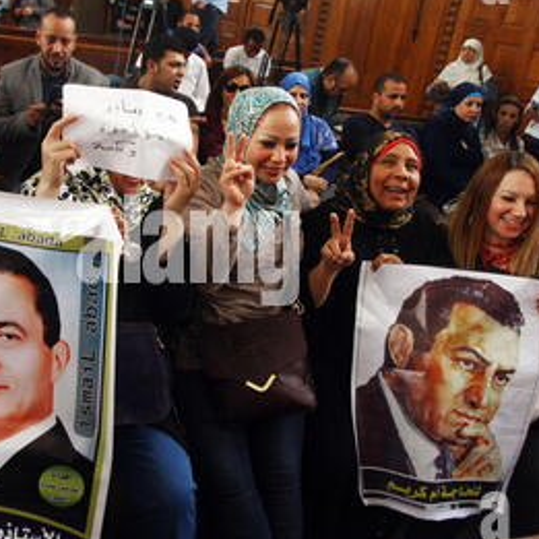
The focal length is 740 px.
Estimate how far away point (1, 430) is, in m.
1.463
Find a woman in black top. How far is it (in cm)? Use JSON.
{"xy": [335, 327], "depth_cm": 194.1}
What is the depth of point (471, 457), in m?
1.780
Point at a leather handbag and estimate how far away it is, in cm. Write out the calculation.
Location: (259, 366)
Opposite edges: (203, 364), (308, 368)
Span in pixels = sqrt((308 - 203)^2 + (368 - 364)^2) = 105 px
Actual span: about 25.1 cm
Distance from the camera = focal length * actual span / span in pixels = 740 * 25.1 / 105 = 176.9 cm
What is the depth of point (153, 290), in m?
1.770
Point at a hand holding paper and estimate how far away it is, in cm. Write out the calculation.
Location: (127, 129)
Opposite edges: (62, 110), (191, 147)
Span in pixels = sqrt((191 - 62)^2 + (147 - 110)^2) = 134 px
Actual span: about 29.7 cm
Distance from the camera = focal length * actual span / span in pixels = 740 * 29.7 / 134 = 164.0 cm
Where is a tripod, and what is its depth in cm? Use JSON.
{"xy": [151, 27], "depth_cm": 417.2}
